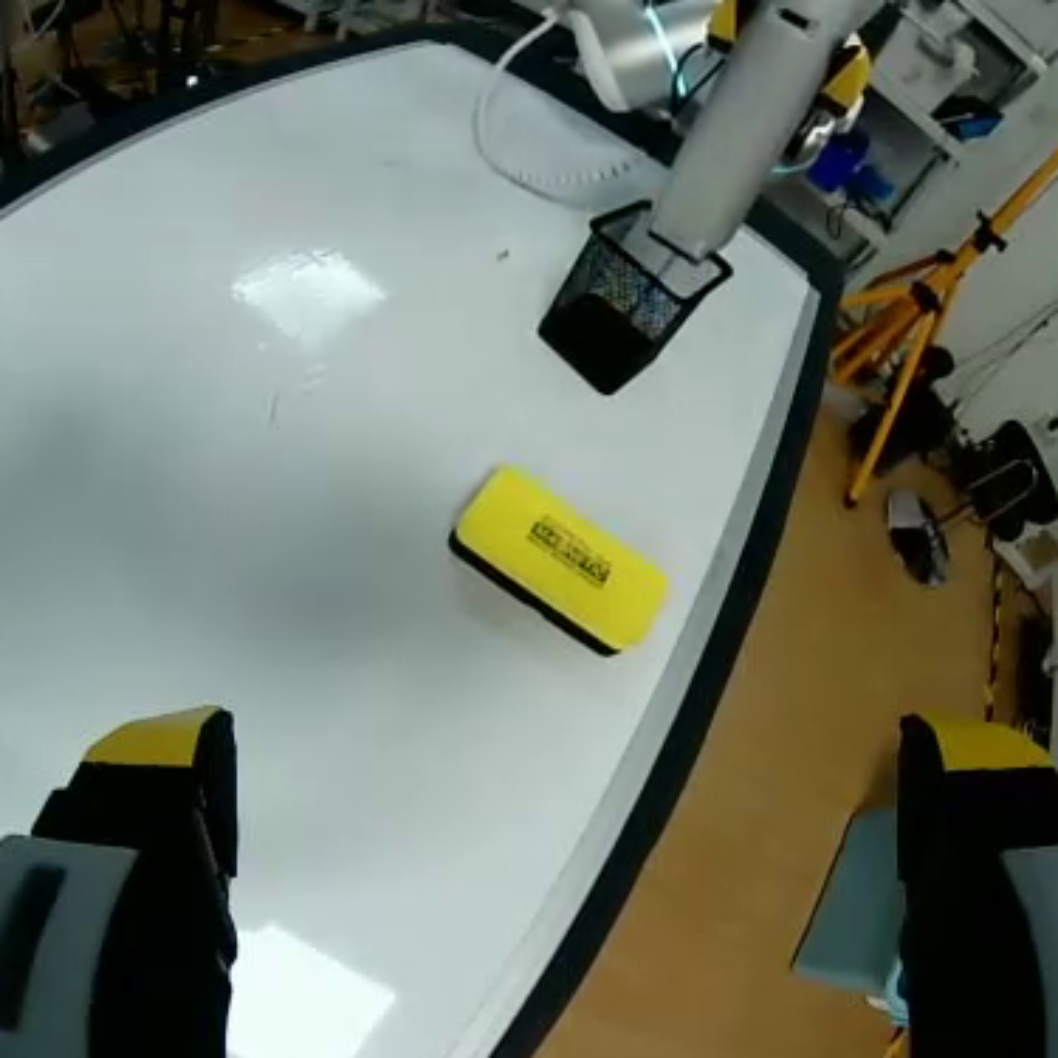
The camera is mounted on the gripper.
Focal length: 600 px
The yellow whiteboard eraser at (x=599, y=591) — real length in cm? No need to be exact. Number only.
11
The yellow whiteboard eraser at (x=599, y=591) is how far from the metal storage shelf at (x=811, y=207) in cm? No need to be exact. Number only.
215
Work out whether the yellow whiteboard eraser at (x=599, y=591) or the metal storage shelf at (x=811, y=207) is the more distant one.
metal storage shelf
